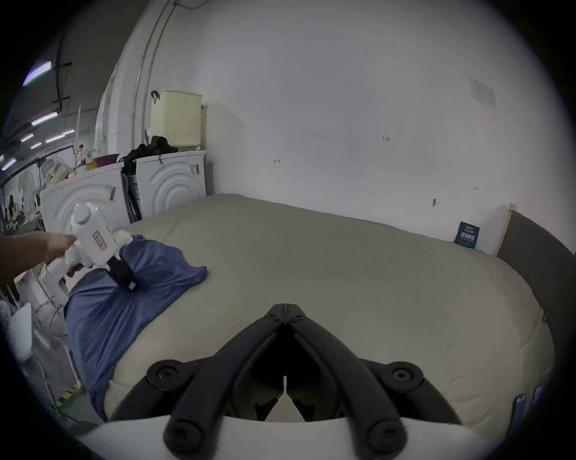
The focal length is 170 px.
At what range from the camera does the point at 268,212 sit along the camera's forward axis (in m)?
0.894

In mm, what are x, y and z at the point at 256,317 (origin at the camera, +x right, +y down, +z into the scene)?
(-63, 171, 304)

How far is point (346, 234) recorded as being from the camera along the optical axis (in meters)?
0.687

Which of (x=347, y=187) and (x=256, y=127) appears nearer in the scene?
(x=347, y=187)

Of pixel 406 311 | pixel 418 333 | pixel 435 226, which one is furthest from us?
pixel 435 226

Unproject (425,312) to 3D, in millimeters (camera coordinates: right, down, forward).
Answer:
(332, 199, 293)

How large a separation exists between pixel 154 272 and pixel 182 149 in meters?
1.102

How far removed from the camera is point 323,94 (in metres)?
0.761

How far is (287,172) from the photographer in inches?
41.13

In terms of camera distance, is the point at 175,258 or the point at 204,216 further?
the point at 204,216

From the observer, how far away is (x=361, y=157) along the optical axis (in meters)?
0.821

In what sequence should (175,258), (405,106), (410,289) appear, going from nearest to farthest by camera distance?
(410,289) < (175,258) < (405,106)

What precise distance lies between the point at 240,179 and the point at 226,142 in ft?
1.083

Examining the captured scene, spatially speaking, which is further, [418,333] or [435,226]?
[435,226]

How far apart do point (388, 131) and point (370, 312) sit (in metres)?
0.875

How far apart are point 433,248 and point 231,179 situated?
4.556 ft

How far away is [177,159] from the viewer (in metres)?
0.937

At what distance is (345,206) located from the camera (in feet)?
3.155

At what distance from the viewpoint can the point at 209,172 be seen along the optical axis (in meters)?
1.340

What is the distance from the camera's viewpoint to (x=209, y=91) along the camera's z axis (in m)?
1.045

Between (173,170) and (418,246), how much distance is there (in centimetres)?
147.0

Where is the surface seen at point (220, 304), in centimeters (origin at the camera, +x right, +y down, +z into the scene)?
(-14.3, 15.8, 32.3)

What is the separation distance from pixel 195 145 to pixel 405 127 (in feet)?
4.798
